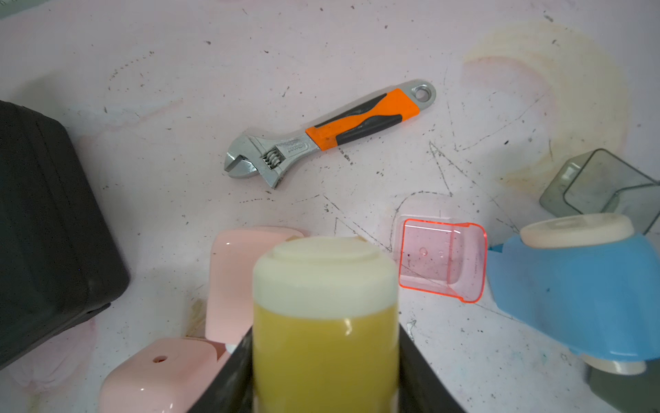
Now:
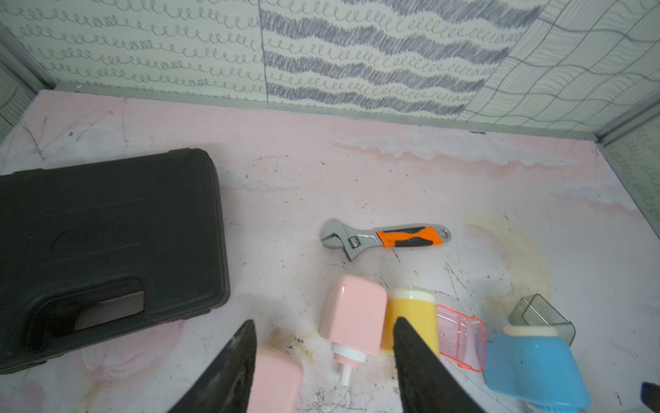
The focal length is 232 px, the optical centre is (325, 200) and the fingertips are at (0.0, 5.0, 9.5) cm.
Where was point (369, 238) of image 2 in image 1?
[296, 144]
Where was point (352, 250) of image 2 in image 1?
[270, 173]
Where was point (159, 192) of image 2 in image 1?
out of view
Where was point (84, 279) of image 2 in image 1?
out of view
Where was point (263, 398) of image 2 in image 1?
out of view
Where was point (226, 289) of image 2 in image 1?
[99, 285]
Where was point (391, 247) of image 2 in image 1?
[333, 147]
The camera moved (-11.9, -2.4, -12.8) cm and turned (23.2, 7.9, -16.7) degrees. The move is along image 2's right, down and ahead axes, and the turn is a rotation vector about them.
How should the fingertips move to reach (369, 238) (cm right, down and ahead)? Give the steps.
Same point in image 1: (296, 144)
Lens distortion: small
Corrected for the turn = (296, 144) rotated by (-23.2, -7.9, 16.7) degrees = (268, 227)
Shift in x = 268 - 369 = -101 px
Pixels from centre = 268 - 325 = -57 px
Depth = (focal length × move right - pixels from centre × move ahead) / shift = (232 × (-11.9) - (-57) × (-12.8)) / (-101) = (-2760.8 - 729.6) / (-101) = -3490.4 / (-101) = 34.6 cm
Right of the camera ≈ 6.5 cm
Down from the camera ≈ 5.3 cm
From the fingertips = (right, down, depth) - fingertips = (6.5, 5.3, 34.6) - (0.0, 5.0, 9.5) = (6.5, 0.3, 25.1) cm
Would the fingertips close on that exact spot? no
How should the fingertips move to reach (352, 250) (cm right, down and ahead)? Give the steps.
Same point in image 1: (270, 173)
Lens distortion: small
Corrected for the turn = (270, 173) rotated by (-23.2, -7.9, 16.7) degrees = (230, 248)
Shift in x = 230 - 352 = -122 px
Pixels from centre = 230 - 325 = -95 px
Depth = (focal length × move right - pixels from centre × move ahead) / shift = (232 × (-11.9) - (-95) × (-12.8)) / (-122) = (-2760.8 - 1216) / (-122) = -3976.8 / (-122) = 32.6 cm
Right of the camera ≈ 3.7 cm
Down from the camera ≈ 6.6 cm
From the fingertips = (right, down, depth) - fingertips = (3.7, 6.6, 32.6) - (0.0, 5.0, 9.5) = (3.7, 1.6, 23.1) cm
Would the fingertips close on that exact spot? no
